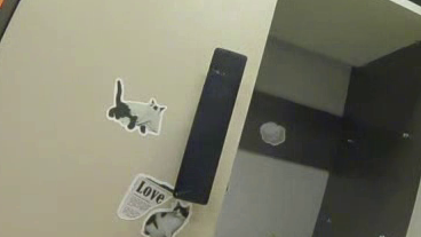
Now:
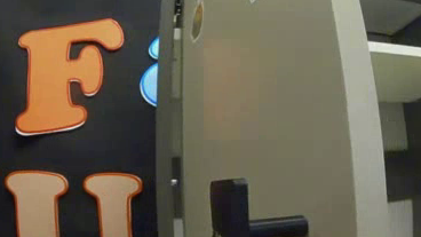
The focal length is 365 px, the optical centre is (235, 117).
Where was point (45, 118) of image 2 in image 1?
hidden
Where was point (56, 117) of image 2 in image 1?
hidden
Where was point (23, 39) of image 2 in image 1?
out of view
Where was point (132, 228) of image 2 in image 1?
hidden
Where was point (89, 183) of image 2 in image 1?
hidden
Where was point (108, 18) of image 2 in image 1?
out of view
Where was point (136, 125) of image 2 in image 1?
hidden
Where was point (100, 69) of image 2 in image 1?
out of view
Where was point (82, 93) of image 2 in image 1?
out of view
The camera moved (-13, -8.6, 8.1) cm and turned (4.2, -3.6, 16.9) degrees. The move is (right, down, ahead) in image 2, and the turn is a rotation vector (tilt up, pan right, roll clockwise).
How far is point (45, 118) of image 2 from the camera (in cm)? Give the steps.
Match in image 1: hidden, so can't triangulate
Depth by eye ≈ 56.4 cm
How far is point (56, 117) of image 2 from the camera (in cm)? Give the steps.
Match in image 1: hidden, so can't triangulate
Depth by eye ≈ 56.7 cm
